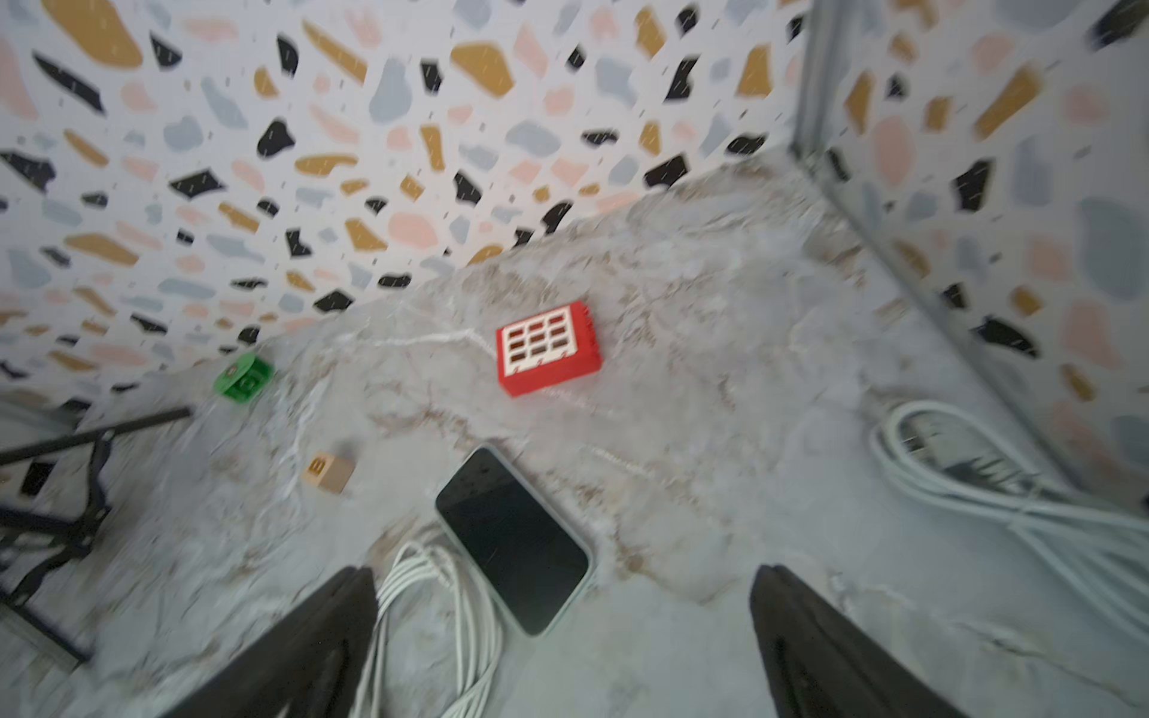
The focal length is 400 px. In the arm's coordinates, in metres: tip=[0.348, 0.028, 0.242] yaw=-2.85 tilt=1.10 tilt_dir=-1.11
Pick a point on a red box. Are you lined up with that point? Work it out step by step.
Red box: at (548, 355)
Spot straight below the gripper: (674, 633)
Error right in the picture: about -0.085 m
Error up in the picture: about 0.209 m
Picture right, in the arm's axes = (cos(yaw), sin(yaw)) = (cos(-2.85), sin(-2.85)) = (-0.958, -0.287)
Picture up, in the arm's axes = (-sin(yaw), cos(yaw)) = (0.287, -0.958)
Move = error right * picture right + error up * picture up = -0.085 * (-0.958, -0.287) + 0.209 * (0.287, -0.958) = (0.141, -0.176) m
Goal = tip + move = (0.348, 0.028) + (0.141, -0.176) = (0.489, -0.148) m
Distance to move = sqrt(0.141^2 + (-0.176)^2) = 0.226 m
Lined up (within 0.02 m)? 0.226 >= 0.02, so no
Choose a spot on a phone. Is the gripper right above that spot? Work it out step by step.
Phone: at (512, 534)
Spot straight below the gripper: (674, 633)
Error right in the picture: about -0.122 m
Error up in the picture: about 0.065 m
Picture right, in the arm's axes = (cos(yaw), sin(yaw)) = (cos(-2.85), sin(-2.85)) = (-0.958, -0.287)
Picture up, in the arm's axes = (-sin(yaw), cos(yaw)) = (0.287, -0.958)
Move = error right * picture right + error up * picture up = -0.122 * (-0.958, -0.287) + 0.065 * (0.287, -0.958) = (0.136, -0.027) m
Goal = tip + move = (0.348, 0.028) + (0.136, -0.027) = (0.484, 0.001) m
Distance to move = sqrt(0.136^2 + (-0.027)^2) = 0.139 m
Lined up (within 0.02 m)? 0.139 >= 0.02, so no
